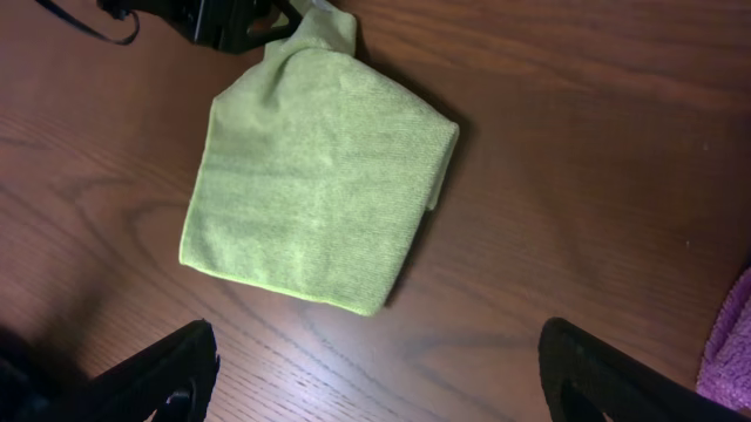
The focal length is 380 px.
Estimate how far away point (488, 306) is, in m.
0.27
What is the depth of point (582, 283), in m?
0.26
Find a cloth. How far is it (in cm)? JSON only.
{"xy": [330, 145], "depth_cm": 30.8}
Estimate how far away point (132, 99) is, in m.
0.41
